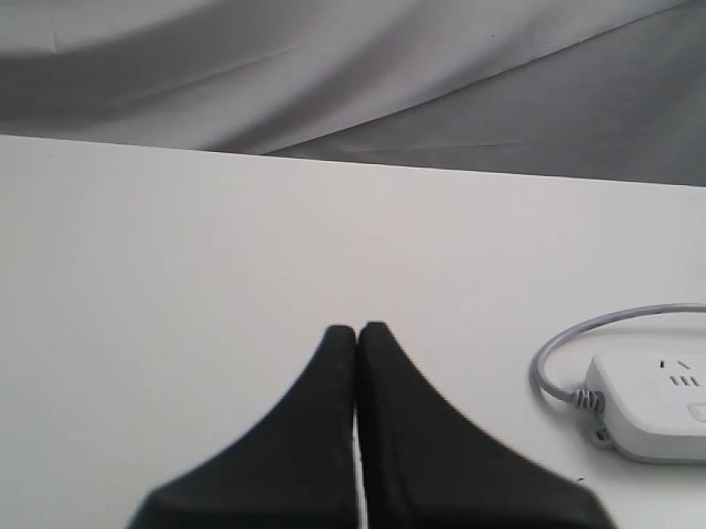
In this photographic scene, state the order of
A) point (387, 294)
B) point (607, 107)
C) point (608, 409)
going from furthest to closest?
point (607, 107), point (387, 294), point (608, 409)

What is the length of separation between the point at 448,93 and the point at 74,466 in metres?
0.950

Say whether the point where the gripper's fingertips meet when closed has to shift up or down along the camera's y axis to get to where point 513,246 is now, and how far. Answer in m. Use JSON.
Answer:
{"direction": "up", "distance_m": 0.026}

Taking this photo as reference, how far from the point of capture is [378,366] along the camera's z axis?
3.74 inches

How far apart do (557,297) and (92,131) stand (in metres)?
0.992

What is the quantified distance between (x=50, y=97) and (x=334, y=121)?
1.809 ft

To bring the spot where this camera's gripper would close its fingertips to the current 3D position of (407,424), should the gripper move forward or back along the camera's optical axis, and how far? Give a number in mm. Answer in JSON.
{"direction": "back", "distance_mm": 44}

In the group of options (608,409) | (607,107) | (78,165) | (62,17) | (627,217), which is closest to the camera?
(608,409)

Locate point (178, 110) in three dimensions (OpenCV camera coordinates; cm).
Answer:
(-34.5, -25.8, 109.0)

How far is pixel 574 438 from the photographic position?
0.326 meters

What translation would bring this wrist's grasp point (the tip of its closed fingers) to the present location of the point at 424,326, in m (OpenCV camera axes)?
(0.053, 0.034, 0.289)

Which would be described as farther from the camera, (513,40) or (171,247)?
(513,40)

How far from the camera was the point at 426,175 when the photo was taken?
0.638 meters

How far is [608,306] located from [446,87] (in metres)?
0.735

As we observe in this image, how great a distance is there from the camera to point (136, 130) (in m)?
1.109

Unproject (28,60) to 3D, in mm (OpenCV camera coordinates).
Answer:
(-599, -334, 1018)

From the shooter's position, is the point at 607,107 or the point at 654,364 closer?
the point at 654,364

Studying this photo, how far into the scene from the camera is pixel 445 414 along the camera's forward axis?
7.9 centimetres

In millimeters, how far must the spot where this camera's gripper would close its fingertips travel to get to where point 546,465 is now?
238

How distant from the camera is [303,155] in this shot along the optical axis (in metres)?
1.150

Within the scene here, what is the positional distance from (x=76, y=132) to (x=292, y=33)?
0.483 meters

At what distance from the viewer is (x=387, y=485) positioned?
6.5 centimetres

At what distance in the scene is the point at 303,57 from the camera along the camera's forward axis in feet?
3.415

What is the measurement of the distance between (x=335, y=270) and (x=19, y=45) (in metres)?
0.887

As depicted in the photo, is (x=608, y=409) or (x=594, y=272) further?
(x=594, y=272)

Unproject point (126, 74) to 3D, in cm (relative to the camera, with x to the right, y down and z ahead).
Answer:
(-42.9, -31.6, 104.5)

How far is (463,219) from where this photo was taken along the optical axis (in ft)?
1.810
